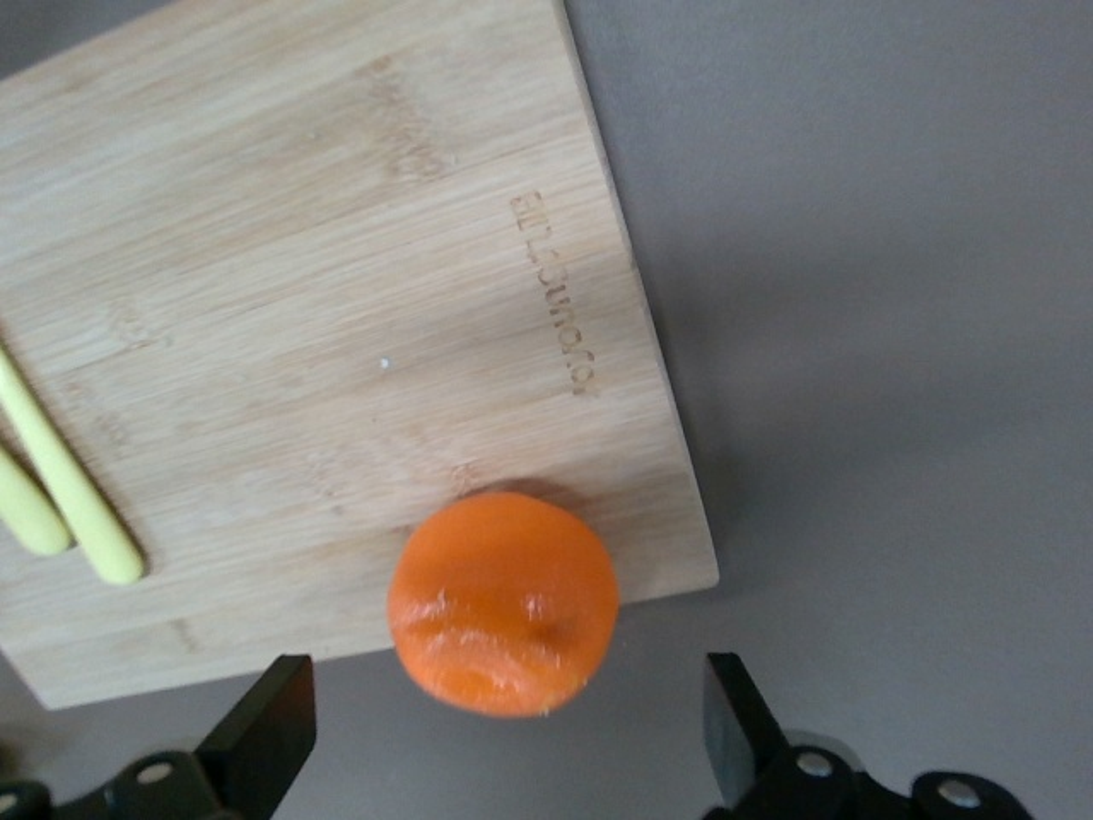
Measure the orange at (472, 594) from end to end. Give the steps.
Physical span ≈ 7.0 cm
Edges: (397, 569), (608, 640)
Span in pixels = √((608 − 397)² + (640 − 569)²) = 223 px
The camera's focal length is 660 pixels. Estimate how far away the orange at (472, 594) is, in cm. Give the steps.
Depth = focal length × physical span / span in pixels = 660 × 7.0 / 223 = 20.7 cm
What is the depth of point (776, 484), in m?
0.24
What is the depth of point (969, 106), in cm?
19.4
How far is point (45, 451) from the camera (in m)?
0.26
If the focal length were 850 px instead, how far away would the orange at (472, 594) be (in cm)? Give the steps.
Depth = focal length × physical span / span in pixels = 850 × 7.0 / 223 = 26.7 cm
